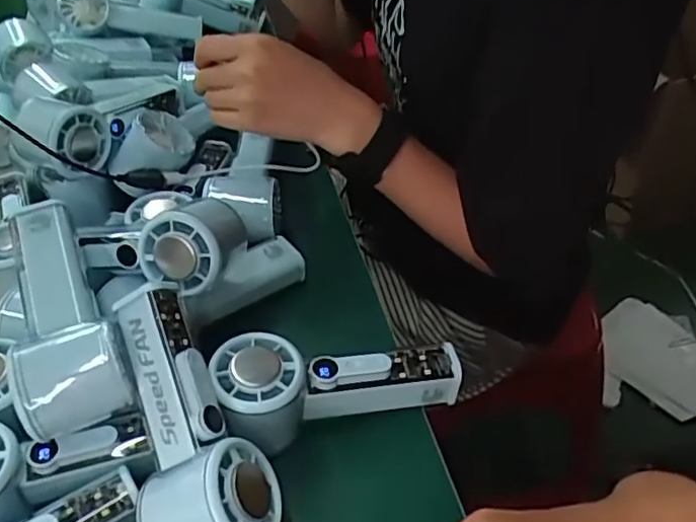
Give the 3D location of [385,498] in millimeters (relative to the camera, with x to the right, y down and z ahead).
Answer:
(24, 153, 409)

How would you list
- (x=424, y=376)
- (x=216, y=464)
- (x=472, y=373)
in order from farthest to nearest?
(x=472, y=373), (x=424, y=376), (x=216, y=464)

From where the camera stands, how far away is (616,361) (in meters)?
1.273

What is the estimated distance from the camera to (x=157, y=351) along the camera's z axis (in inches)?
13.68

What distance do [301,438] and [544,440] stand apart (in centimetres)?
92.7

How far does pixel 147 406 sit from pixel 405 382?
0.156 m

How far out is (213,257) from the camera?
1.281 feet

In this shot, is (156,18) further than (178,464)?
Yes

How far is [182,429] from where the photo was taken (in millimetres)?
336

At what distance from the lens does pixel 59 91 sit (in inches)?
20.93

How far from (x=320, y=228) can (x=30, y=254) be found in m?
0.247

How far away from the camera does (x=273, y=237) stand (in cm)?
49.9

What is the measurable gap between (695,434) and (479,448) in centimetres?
38.4

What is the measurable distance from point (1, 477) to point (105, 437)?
5.8 cm

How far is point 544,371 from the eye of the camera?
81.8cm

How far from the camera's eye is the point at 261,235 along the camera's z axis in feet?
1.646

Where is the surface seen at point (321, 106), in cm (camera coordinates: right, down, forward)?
(-1.9, -10.8, 44.2)

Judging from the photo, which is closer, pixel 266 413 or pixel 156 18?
pixel 266 413

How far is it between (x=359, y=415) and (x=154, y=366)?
0.137 m

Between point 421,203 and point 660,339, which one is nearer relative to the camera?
point 421,203

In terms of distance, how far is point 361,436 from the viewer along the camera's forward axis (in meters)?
0.413

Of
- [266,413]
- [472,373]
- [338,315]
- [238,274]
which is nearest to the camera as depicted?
[266,413]

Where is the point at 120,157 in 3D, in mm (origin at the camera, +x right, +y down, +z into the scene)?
(-197, -89, 530)
